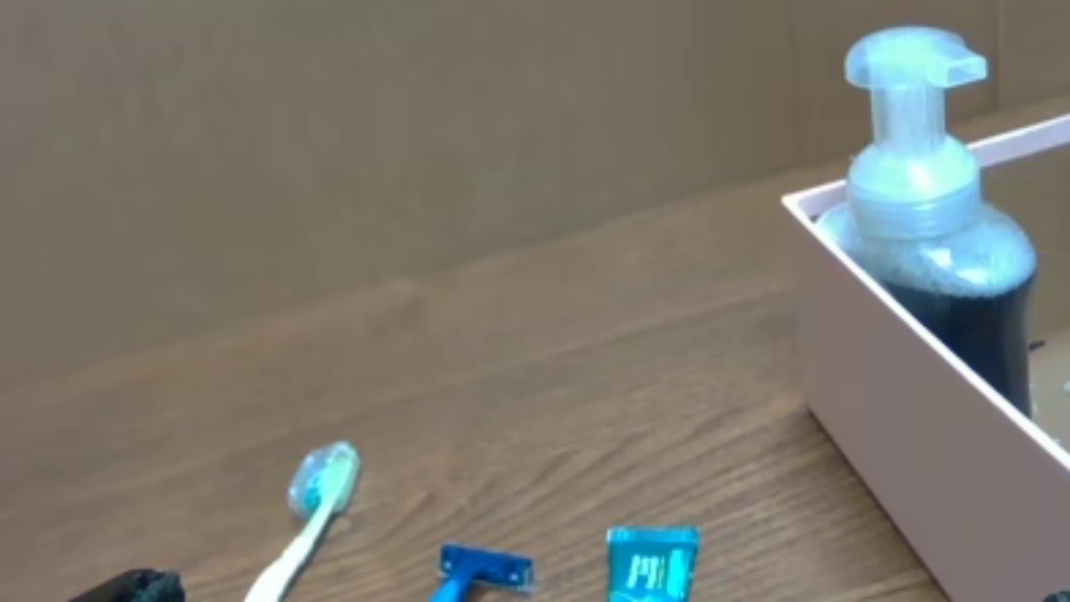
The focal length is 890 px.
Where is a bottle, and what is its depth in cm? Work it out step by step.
Pixel: (932, 241)
Endpoints: (844, 252), (997, 212)
Apparent size = √((997 - 844)² + (252 - 212)²) = 158 px
Real size ≈ 5.1 cm
Distance from the camera = focal length · real size / apparent size = 890 · 5.1 / 158 = 28.7 cm
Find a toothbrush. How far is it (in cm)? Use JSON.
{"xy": [319, 488], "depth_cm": 41.0}
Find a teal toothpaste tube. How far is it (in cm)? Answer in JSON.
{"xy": [652, 554], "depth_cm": 33.1}
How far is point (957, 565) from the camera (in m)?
0.28
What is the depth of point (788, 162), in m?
0.63
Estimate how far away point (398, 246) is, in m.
0.60
